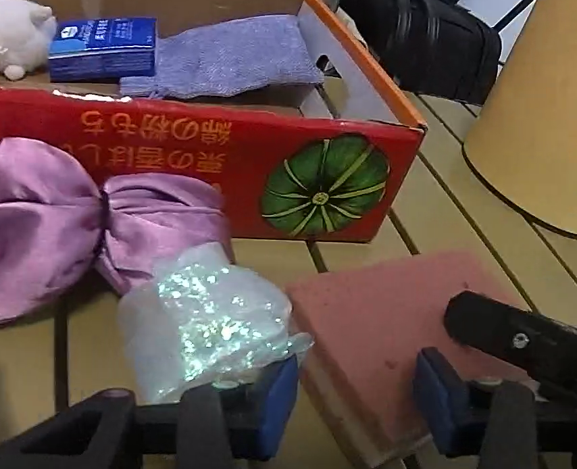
nearer of the folded purple cloth at x=226, y=54 and the red box at x=334, y=176:
red box
nearer of the spot at pixel x=309, y=64 and the purple satin bow at x=45, y=217:
purple satin bow at x=45, y=217
nearer of the pink sponge at x=396, y=317 and the blue tissue pack at x=102, y=39:
pink sponge
nearer of the spot at pixel x=5, y=413 and the slatted table at x=505, y=224:
spot at pixel x=5, y=413
nearer of the spot at pixel x=246, y=230 and the spot at pixel x=573, y=425:
spot at pixel x=573, y=425
nearer of the spot at pixel x=206, y=169 and the spot at pixel x=415, y=454:
spot at pixel x=415, y=454
